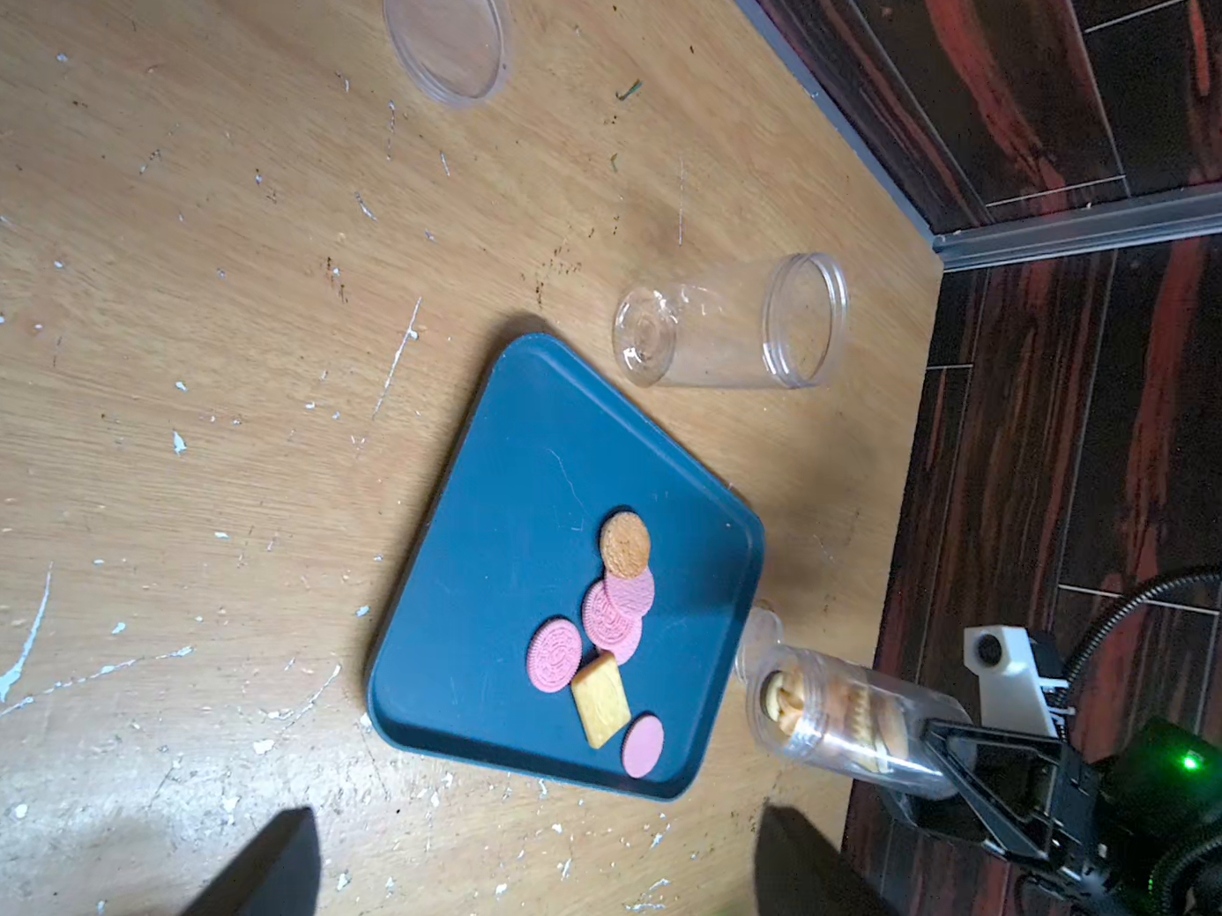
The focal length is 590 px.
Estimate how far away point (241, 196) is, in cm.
24.0
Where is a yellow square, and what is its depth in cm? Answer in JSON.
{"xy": [601, 701], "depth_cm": 39.2}
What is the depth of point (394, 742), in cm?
29.7
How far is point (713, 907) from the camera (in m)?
0.54
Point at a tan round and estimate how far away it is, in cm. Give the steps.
Pixel: (623, 547)
Edge pixels: (618, 510), (631, 578)
Size in the image = √((631 − 618)² + (578 − 510)²) = 69 px
Actual size ≈ 4.4 cm
Depth = focal length × actual size / size in the image = 590 × 4.4 / 69 = 37.6 cm
